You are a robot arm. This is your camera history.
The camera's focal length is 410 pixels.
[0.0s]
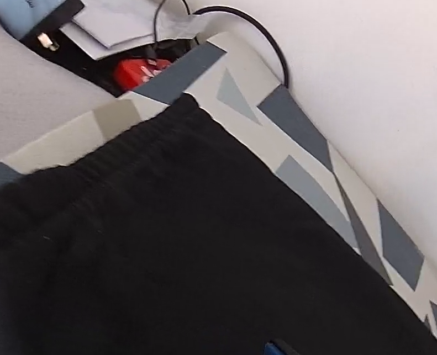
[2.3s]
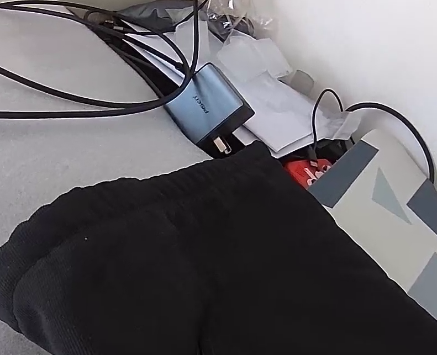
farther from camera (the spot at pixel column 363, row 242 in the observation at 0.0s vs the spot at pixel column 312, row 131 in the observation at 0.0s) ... The spot at pixel column 312, row 131 in the observation at 0.0s
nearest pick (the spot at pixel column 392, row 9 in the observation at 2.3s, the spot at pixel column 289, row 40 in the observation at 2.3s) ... The spot at pixel column 392, row 9 in the observation at 2.3s
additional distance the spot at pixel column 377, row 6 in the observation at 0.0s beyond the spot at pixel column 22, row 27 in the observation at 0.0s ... 13.6 centimeters
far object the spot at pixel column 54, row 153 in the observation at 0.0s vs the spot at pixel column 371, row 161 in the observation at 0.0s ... The spot at pixel column 371, row 161 in the observation at 0.0s
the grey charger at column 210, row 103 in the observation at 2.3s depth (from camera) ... 34.5 centimeters
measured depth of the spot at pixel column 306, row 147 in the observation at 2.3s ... 41.3 centimeters
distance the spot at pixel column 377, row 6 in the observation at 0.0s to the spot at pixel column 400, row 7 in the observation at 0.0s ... 2.6 centimeters
